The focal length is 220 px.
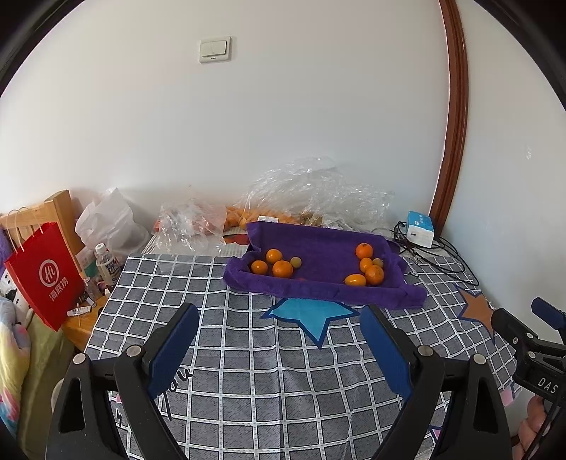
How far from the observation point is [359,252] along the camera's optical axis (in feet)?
1.574

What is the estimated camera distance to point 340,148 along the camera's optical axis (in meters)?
0.581

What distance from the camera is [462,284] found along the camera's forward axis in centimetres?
41.9

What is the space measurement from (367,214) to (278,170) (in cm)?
29.2

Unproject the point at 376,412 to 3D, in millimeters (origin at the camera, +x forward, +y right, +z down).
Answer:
(206, 130, 222)

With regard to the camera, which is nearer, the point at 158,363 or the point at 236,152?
the point at 158,363

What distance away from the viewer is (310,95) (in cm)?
50.0

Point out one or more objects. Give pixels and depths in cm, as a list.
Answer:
- checked cloth (283, 371): 26.0 cm
- purple tray (318, 247): 52.2 cm

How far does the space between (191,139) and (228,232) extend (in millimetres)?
302

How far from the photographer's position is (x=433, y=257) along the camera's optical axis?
0.524 metres

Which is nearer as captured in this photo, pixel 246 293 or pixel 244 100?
pixel 246 293

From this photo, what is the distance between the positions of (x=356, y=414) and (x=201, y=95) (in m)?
0.769

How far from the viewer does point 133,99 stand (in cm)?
44.7

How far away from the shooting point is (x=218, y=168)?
1.955ft

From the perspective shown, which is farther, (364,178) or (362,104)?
(364,178)

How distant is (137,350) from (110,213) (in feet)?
1.999

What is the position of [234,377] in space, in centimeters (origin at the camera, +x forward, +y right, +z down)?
(25.1, -6.2, 17.7)

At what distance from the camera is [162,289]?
1.236ft
